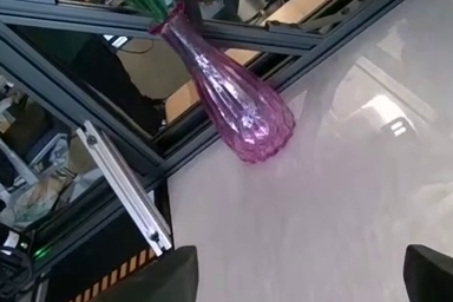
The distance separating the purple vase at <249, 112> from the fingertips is 26.3 centimetres.
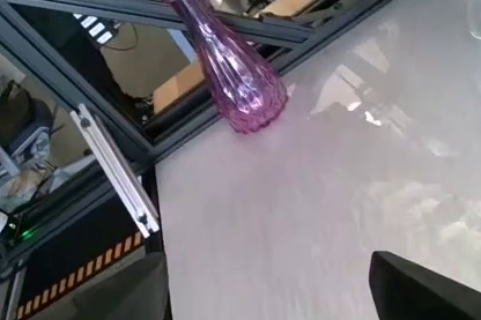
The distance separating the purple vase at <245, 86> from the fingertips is 27.4 centimetres.
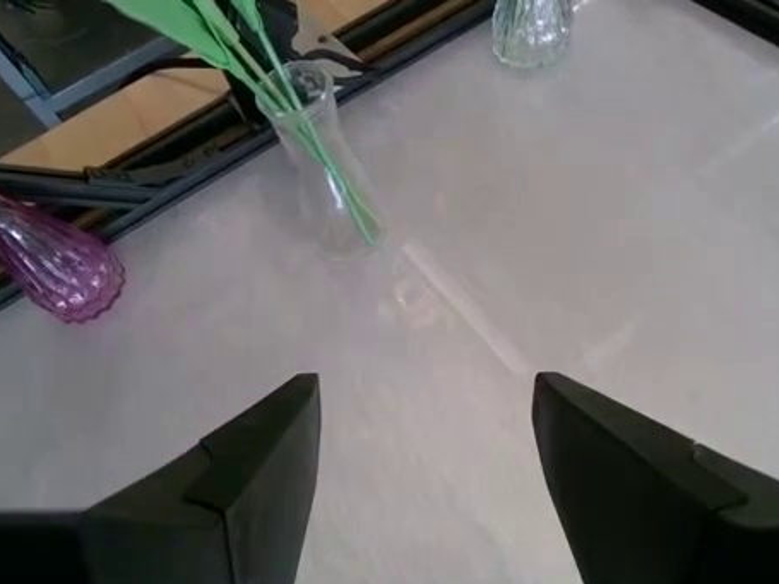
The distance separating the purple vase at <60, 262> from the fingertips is 38.8 centimetres.
